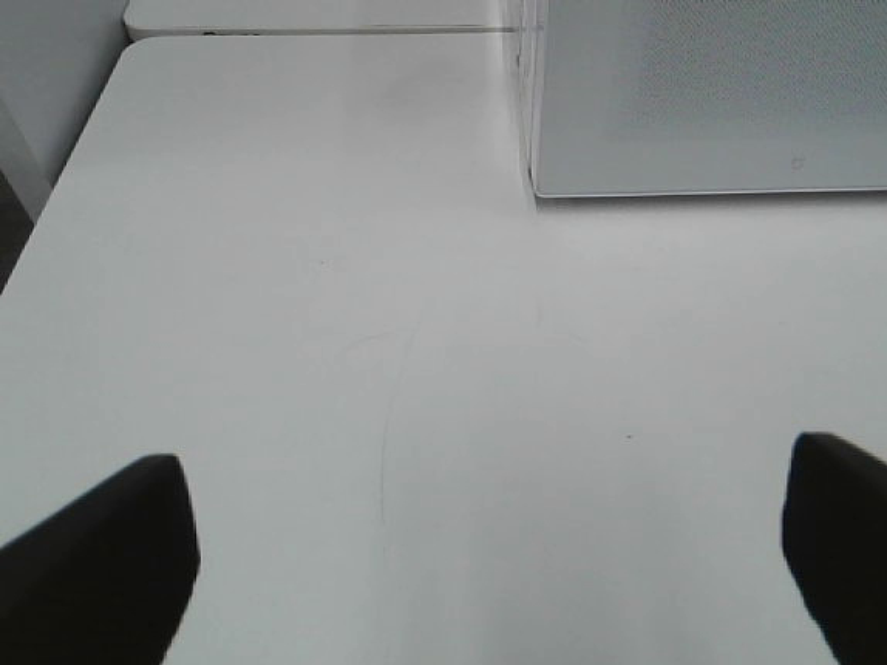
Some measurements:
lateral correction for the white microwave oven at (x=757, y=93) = right
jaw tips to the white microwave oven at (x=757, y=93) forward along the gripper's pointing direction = 39.5 cm
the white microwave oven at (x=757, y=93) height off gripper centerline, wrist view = up: 4.5 cm
